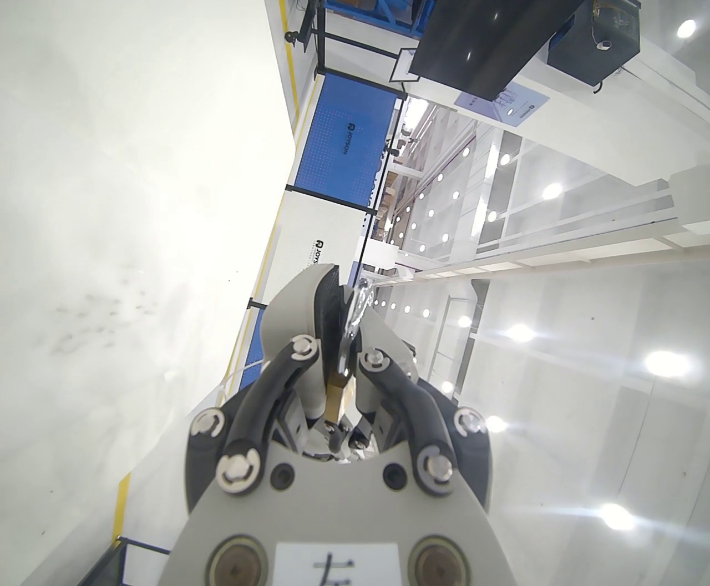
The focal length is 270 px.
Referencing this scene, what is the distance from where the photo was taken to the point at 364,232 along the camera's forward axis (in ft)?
10.419

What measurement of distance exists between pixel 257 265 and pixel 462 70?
2.498 metres

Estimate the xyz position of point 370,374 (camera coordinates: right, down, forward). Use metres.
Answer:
(0.008, 0.026, 0.086)

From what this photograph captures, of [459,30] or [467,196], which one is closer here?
[459,30]

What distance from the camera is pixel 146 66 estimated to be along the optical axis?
0.545ft

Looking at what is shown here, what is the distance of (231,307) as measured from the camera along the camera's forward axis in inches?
20.63

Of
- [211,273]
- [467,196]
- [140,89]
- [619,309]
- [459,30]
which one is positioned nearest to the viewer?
[140,89]

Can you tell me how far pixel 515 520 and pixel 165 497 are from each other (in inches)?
187.22

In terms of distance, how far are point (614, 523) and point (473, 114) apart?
527.7 cm

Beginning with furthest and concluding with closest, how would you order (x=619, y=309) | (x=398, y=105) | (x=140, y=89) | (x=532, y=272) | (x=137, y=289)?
(x=532, y=272), (x=619, y=309), (x=398, y=105), (x=137, y=289), (x=140, y=89)

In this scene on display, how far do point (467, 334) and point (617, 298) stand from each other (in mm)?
2344

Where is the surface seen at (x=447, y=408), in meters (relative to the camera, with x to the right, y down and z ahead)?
(0.031, 0.035, 0.080)

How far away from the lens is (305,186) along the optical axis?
3.009m

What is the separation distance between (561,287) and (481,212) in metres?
1.935

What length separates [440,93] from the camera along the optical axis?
2.804 metres

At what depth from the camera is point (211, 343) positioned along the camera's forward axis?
0.476 meters

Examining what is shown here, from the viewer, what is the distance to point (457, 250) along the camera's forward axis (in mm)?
5386

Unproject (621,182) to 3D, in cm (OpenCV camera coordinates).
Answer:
(369.2, -148.1, 324.6)

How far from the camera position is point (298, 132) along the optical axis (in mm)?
2936

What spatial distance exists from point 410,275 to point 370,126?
3702 millimetres

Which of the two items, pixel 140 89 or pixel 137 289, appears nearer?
pixel 140 89

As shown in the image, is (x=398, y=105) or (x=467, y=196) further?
(x=467, y=196)

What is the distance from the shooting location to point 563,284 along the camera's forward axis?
394.3cm
